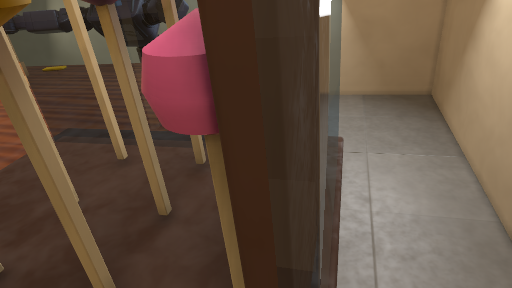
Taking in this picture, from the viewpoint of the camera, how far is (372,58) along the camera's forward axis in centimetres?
300.9

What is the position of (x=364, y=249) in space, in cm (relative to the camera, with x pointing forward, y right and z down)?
(154.3, 50.4, 49.0)

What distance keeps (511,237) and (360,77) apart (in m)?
1.929

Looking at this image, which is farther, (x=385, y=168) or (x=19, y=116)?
(x=385, y=168)

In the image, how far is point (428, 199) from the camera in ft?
5.911

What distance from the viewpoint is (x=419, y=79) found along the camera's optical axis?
9.837ft

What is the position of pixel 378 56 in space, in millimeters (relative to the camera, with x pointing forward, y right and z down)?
(2988, 1103, -788)

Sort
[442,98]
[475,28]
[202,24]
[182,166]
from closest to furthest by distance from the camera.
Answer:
[202,24] → [182,166] → [475,28] → [442,98]

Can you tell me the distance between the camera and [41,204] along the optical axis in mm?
600

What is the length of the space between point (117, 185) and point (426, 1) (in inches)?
114.64

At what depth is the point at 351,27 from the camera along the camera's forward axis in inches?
115.13

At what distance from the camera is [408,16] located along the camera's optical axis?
2.775 metres

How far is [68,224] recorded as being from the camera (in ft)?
1.120

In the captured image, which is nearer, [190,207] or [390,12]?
[190,207]

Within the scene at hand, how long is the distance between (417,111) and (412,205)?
1259 millimetres

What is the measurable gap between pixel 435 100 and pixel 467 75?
0.777 metres

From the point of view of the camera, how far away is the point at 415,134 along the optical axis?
7.968 ft

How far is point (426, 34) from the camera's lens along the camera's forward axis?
280.8cm

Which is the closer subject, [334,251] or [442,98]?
[334,251]

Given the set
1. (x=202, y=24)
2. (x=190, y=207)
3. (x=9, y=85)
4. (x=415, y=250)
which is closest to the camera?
(x=202, y=24)

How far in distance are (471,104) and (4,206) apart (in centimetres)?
233.3

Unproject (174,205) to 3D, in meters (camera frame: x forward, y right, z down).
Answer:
(0.561, -0.138, 0.104)

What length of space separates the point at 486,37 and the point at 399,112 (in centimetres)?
97.0
